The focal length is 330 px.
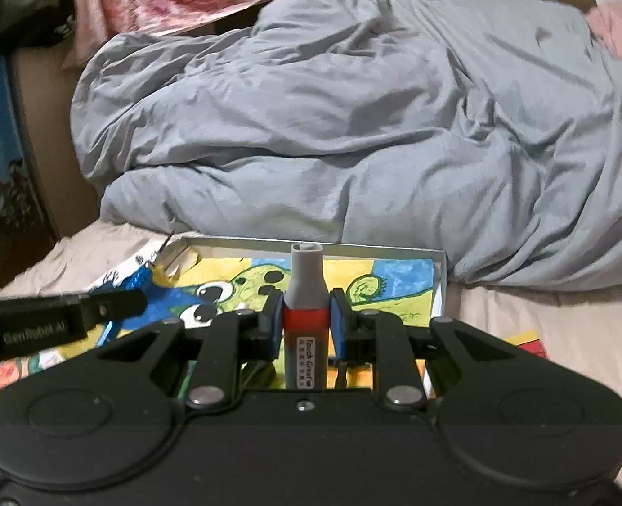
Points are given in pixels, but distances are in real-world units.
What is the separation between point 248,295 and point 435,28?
55.1 cm

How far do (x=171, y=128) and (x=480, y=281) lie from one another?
52.0cm

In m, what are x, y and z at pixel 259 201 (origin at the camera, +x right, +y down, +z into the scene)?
(-0.062, -0.063, 0.400)

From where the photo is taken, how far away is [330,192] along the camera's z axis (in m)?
0.375

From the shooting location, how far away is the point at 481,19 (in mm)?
442

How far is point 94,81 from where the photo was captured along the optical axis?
63.2cm

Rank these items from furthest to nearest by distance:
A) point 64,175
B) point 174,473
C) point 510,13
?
point 64,175, point 510,13, point 174,473

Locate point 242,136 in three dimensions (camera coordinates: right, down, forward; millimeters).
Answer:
(-94, -157, 431)

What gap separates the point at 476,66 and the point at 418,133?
178 millimetres

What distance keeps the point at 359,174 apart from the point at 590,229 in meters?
0.247

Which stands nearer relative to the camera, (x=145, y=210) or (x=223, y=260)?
(x=223, y=260)

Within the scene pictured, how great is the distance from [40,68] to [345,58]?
3.754ft

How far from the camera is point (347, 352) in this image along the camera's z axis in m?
0.098

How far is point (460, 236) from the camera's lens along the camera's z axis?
11.70 inches

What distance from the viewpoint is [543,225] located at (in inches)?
10.15

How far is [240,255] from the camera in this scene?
1.416 feet

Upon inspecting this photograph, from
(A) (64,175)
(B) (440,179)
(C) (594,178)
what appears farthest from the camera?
(A) (64,175)

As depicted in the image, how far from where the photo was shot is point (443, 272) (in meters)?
0.303

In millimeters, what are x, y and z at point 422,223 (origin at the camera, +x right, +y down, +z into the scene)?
(108, -28, 314)

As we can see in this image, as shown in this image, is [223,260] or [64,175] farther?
[64,175]

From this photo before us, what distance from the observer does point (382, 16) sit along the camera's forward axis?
462 mm

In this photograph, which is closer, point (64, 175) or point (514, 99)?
point (514, 99)

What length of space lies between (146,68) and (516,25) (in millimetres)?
774
